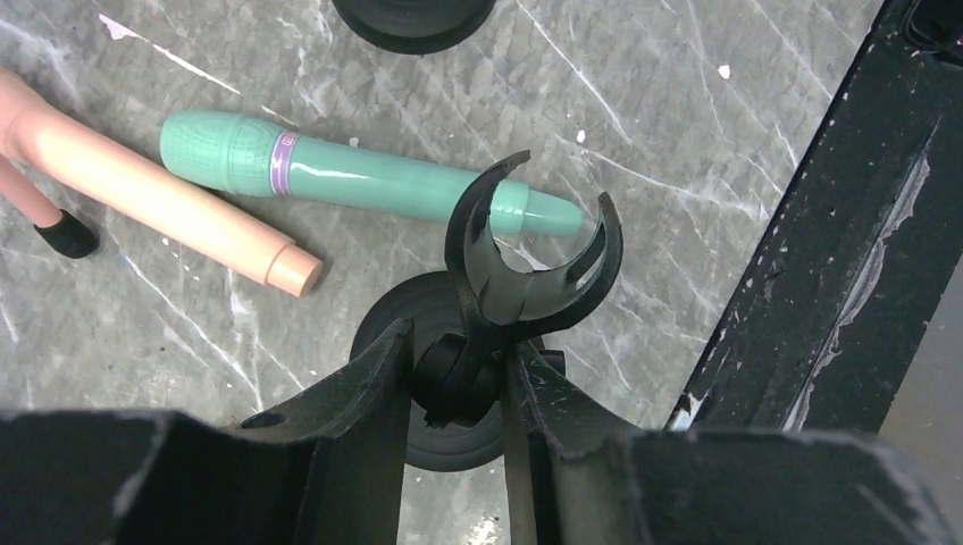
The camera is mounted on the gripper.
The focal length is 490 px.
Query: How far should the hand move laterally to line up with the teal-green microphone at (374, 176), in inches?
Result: 2.1 inches left.
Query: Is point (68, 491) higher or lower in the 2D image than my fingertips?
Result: Lower.
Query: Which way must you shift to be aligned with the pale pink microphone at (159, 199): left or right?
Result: Left.
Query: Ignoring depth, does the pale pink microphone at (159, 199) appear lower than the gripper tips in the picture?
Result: No.
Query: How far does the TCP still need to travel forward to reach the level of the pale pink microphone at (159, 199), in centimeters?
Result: 11.7 centimeters.
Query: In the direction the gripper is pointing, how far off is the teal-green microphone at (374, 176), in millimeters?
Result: 132 millimeters.
